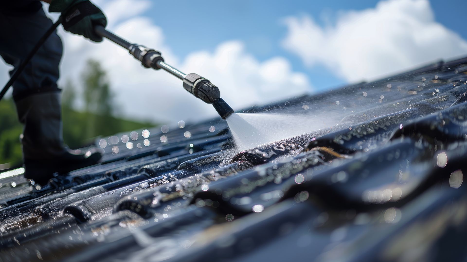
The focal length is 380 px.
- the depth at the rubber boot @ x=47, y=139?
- 1338 millimeters
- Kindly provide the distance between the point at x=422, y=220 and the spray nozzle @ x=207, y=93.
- 752 millimeters
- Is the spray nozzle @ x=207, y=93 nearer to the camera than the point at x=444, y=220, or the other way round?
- The point at x=444, y=220
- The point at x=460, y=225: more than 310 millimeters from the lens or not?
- Yes
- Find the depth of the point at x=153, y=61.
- 1243 millimeters
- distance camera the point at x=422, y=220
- 452 millimeters
